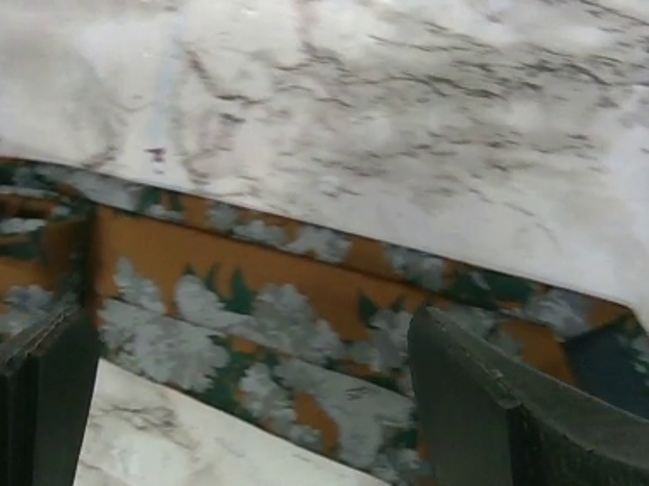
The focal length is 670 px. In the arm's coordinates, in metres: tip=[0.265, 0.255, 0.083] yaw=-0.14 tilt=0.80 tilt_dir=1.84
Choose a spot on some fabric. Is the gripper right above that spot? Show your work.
Fabric: at (271, 317)
Going straight down, the gripper lands at: (333, 270)
Gap right in the picture ~ -0.021 m
Gap up in the picture ~ -0.017 m
Picture right, in the arm's axes = (cos(yaw), sin(yaw)) = (cos(-0.14), sin(-0.14)) = (0.990, -0.140)
Picture up, in the arm's axes = (-sin(yaw), cos(yaw)) = (0.140, 0.990)
Move = gap right * picture right + gap up * picture up = -0.021 * (0.990, -0.140) + (-0.017) * (0.140, 0.990) = (-0.023, -0.014) m
Target = tip + move = (0.265, 0.255) + (-0.023, -0.014) = (0.242, 0.241) m
Length of the move = sqrt((-0.023)**2 + (-0.014)**2) = 0.027 m
Lined up (within 0.02 m)? 0.027 >= 0.02, so no
